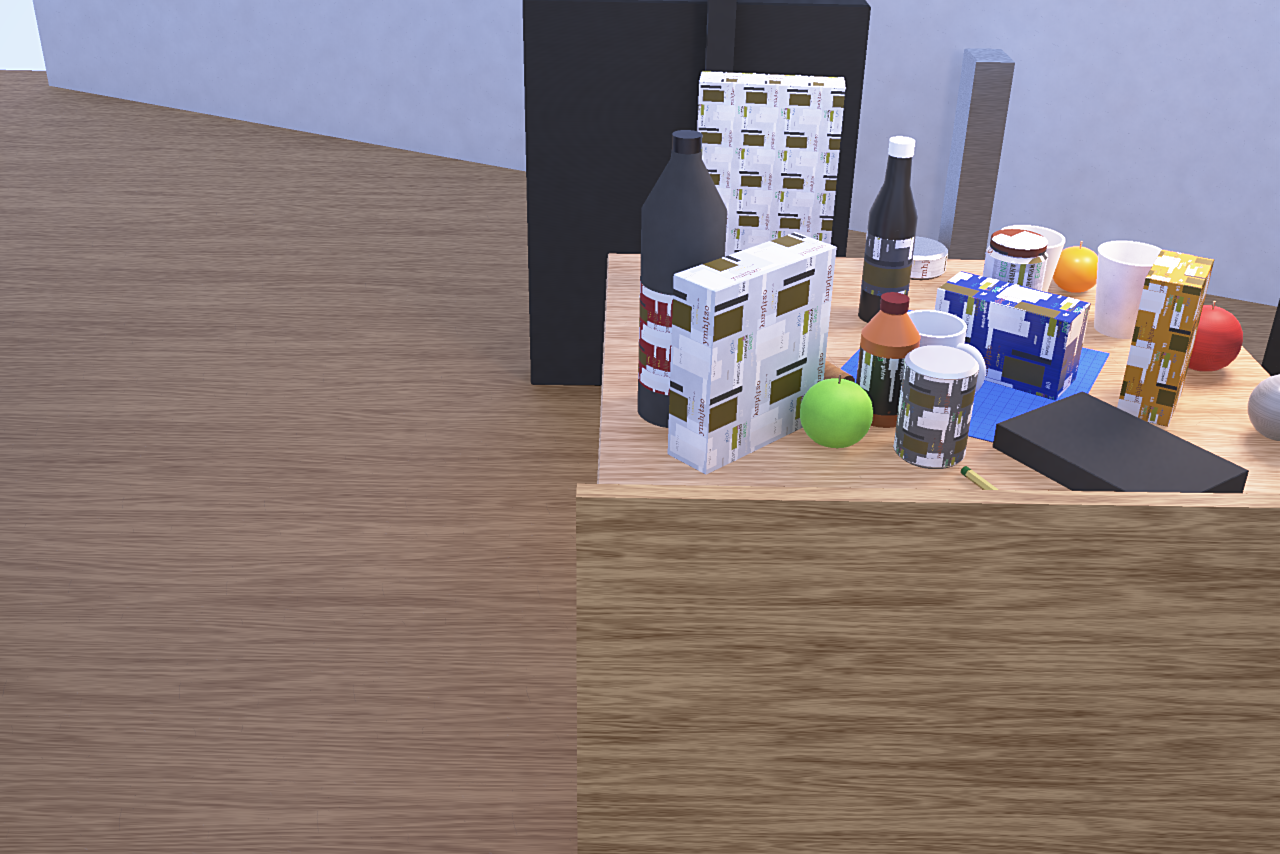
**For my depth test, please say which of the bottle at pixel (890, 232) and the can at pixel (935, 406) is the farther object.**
The bottle, it's more distant.

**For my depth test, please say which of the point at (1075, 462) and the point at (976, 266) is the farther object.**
The point at (976, 266), it's more distant.

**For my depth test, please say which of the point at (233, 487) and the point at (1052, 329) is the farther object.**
The point at (233, 487), it's more distant.

